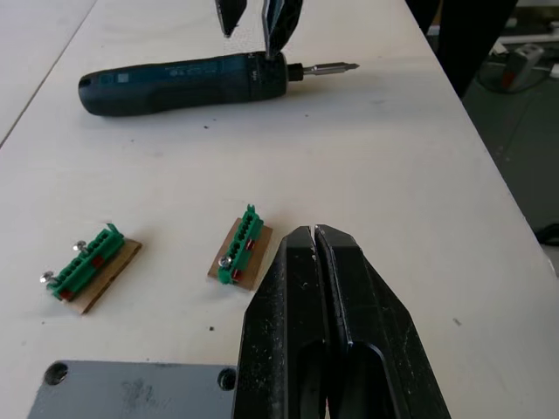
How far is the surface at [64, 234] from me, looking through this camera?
22.1 cm

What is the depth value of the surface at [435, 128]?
28.0 cm

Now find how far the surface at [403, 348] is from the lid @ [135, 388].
10.0 cm

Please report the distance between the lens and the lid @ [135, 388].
11.8 cm

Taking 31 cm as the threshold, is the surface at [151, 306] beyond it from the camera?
No

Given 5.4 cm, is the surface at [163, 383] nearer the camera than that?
No

